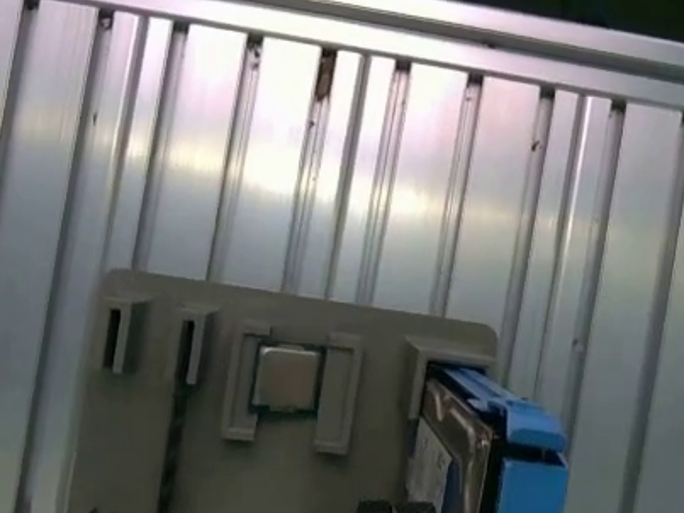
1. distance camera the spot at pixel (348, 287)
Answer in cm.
35.7
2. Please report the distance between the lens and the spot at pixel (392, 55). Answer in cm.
36.3
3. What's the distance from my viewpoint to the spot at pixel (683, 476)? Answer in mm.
360
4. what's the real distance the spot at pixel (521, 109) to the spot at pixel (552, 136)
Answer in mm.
22
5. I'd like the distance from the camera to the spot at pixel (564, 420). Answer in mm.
363
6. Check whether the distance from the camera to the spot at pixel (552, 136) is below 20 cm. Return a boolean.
False
